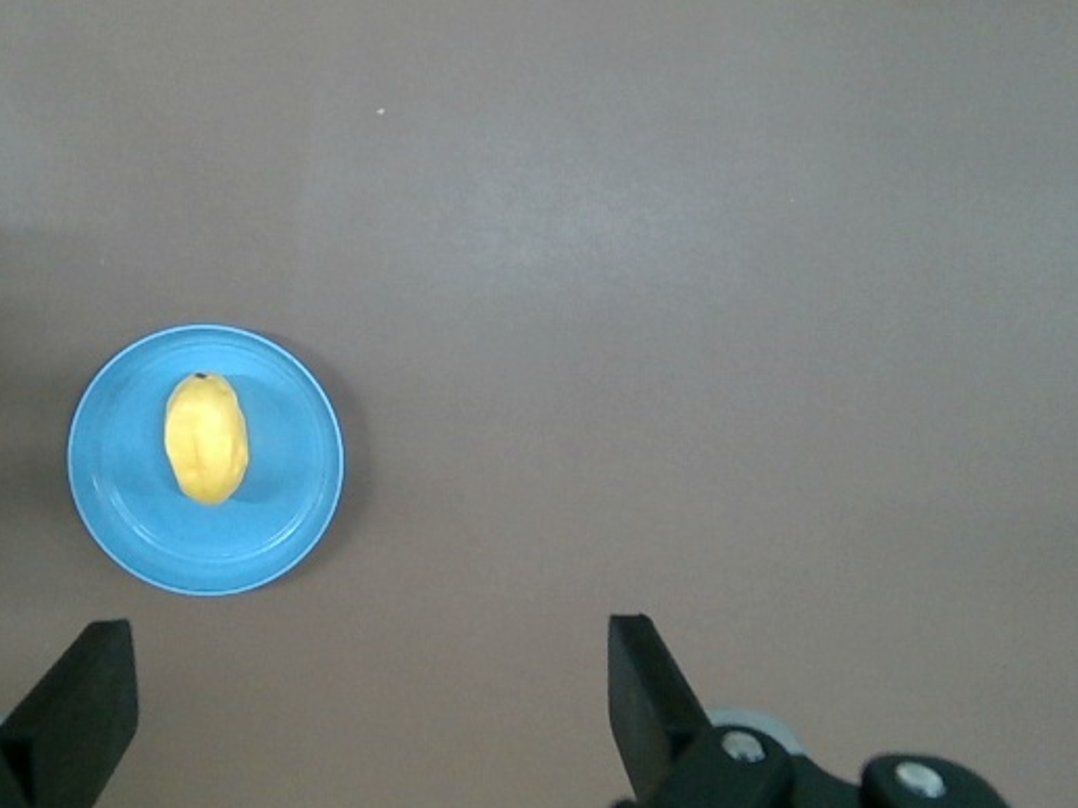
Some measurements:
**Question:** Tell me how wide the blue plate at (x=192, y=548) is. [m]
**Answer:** 0.196 m

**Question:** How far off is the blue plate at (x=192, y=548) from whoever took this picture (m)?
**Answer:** 0.598 m

